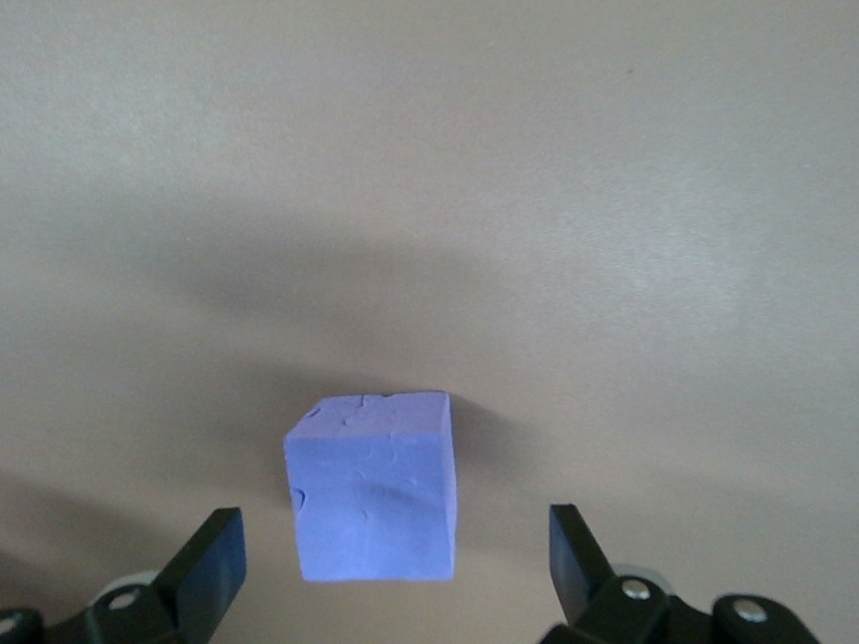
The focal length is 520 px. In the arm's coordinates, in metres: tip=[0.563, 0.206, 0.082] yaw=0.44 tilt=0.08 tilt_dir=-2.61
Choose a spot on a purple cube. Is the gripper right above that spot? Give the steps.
Purple cube: at (371, 470)
Spot straight below the gripper: (407, 480)
Error right in the image ≈ -0.013 m
Error up in the image ≈ 0.003 m
Image right, in the arm's axes = (cos(yaw), sin(yaw)) = (cos(0.44), sin(0.44)) = (0.905, 0.426)
Image up, in the arm's axes = (-sin(yaw), cos(yaw)) = (-0.426, 0.905)
Move = error right × image right + error up × image up = -0.013 × (0.905, 0.426) + 0.003 × (-0.426, 0.905) = (-0.013, -0.003) m
Target = tip + move = (0.563, 0.206) + (-0.013, -0.003) = (0.550, 0.203) m
Length of the move = √((-0.013)² + (-0.003)²) = 0.013 m
Lined up (within 0.02 m)? 0.013 < 0.02, so yes
